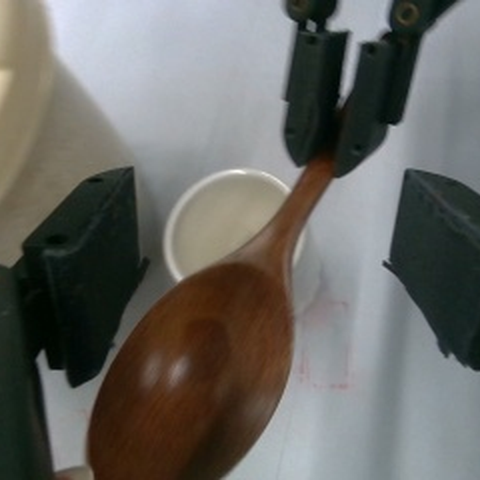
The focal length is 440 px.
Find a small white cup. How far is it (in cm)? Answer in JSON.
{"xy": [225, 209], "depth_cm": 21.6}
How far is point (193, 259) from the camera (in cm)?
20.2
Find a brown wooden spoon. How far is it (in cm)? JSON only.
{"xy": [193, 389], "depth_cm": 8.4}
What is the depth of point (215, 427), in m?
0.085
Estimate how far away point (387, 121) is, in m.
0.134
